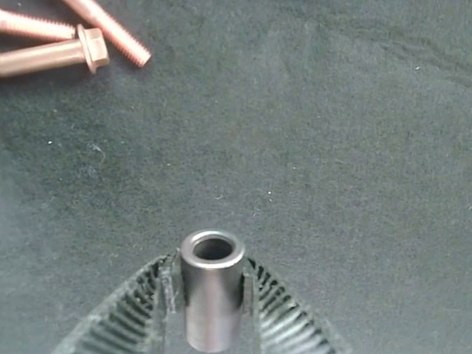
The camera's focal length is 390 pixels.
What would you say the width of the held sleeve is? Tell me briefly. Close to 1.8 cm.
Actual length of the held sleeve, please. Answer in a sentence. I'd say 4.2 cm.
